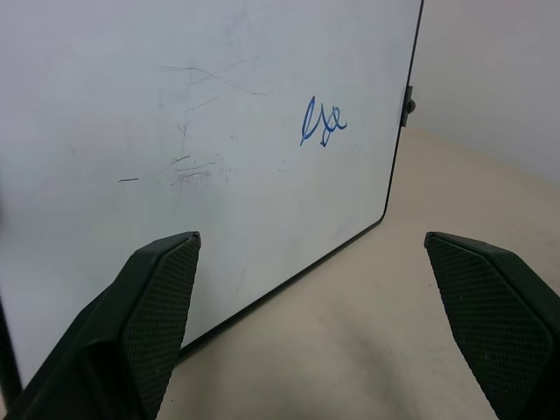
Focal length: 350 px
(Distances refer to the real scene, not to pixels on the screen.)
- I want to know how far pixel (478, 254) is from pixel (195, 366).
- Roughly 0.130 m in a straight line.
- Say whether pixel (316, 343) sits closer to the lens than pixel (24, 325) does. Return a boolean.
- false
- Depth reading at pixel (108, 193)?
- I'd estimate 0.106 m.
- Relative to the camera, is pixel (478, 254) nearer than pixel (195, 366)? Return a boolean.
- true
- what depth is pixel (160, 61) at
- 0.108 m, roughly.
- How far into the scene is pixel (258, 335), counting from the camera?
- Depth: 0.178 m.
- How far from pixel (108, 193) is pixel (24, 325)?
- Straight line: 0.044 m.
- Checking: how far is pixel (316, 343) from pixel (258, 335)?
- Around 0.030 m.
